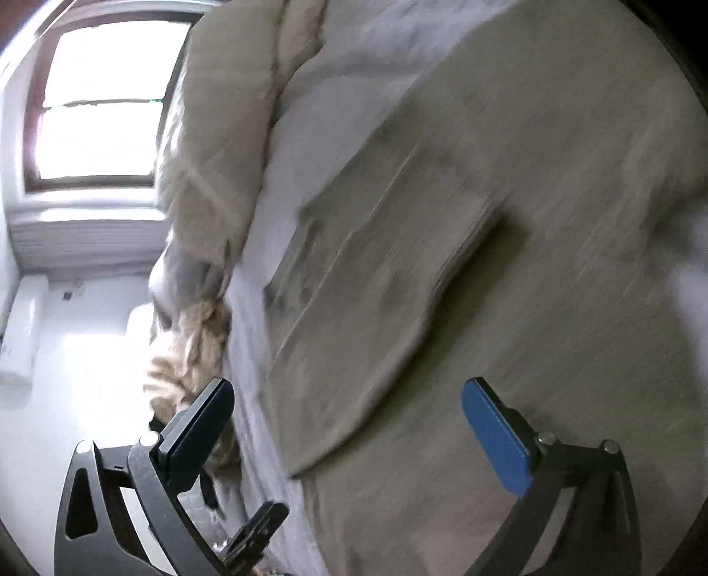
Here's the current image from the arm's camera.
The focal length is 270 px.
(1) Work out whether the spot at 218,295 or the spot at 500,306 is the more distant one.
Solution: the spot at 218,295
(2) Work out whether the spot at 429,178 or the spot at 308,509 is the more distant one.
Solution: the spot at 308,509
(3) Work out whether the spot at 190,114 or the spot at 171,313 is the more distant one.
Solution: the spot at 171,313
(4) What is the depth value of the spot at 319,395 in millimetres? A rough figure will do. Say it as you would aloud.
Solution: two hundred forty-five millimetres
